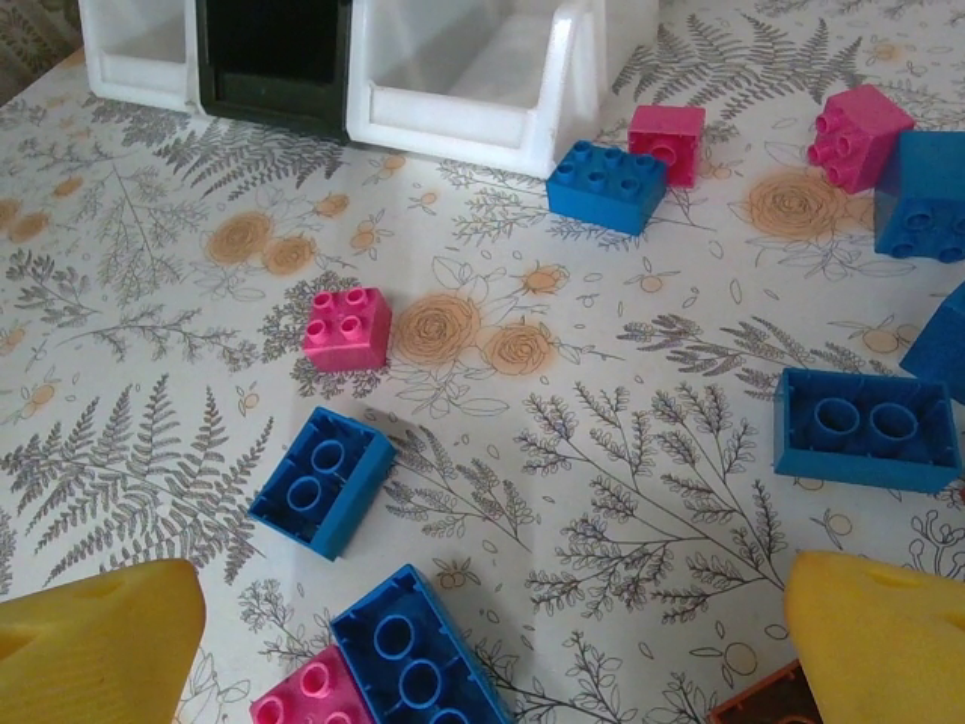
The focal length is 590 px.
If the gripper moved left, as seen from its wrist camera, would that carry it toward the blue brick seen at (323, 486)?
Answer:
Yes.
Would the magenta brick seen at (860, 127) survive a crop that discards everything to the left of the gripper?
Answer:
Yes.
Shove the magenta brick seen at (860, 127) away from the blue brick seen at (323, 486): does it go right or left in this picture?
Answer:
Right.
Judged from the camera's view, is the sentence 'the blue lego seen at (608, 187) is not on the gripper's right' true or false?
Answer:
False.
